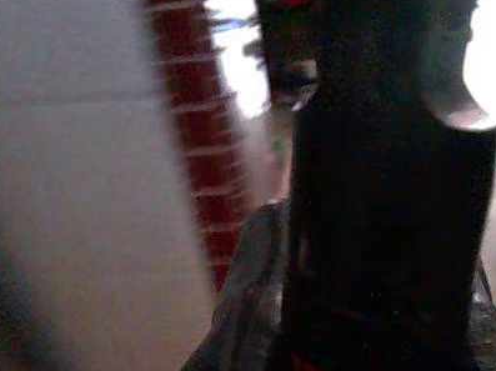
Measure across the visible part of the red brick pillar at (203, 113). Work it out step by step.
Actual size ≈ 6.5 cm
Opposite edges: (174, 120), (233, 106)
Size in pixels = √((233 - 174)² + (120 - 106)²) = 61 px
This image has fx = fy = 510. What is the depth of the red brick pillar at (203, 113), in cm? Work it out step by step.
Distance = focal length · actual size / size in pixels = 510 · 6.5 / 61 = 54.3 cm
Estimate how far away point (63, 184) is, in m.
0.615
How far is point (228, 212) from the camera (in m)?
0.581
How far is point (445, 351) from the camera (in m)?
0.060
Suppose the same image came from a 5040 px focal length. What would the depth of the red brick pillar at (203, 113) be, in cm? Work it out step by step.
Distance = focal length · actual size / size in pixels = 5040 · 6.5 / 61 = 537.0 cm
